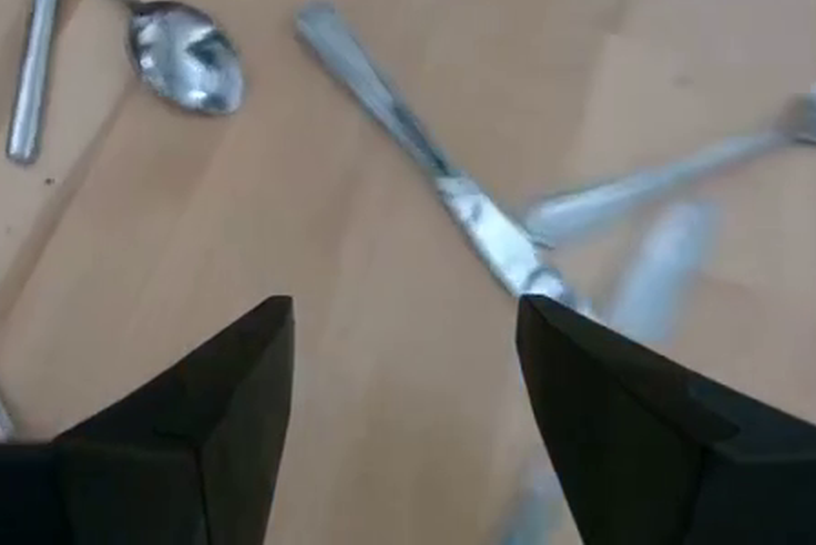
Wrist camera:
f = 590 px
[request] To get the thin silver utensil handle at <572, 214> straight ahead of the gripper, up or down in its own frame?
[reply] Go down.
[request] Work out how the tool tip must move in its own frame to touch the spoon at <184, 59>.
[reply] It's 8.2 cm to the left, 3.2 cm up and 17.0 cm forward.
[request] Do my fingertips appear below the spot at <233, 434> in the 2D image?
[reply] No.
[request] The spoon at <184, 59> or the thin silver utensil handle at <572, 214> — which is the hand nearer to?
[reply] That would be the thin silver utensil handle.
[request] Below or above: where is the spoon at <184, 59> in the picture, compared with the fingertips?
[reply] In the picture, the spoon at <184, 59> is above the fingertips.
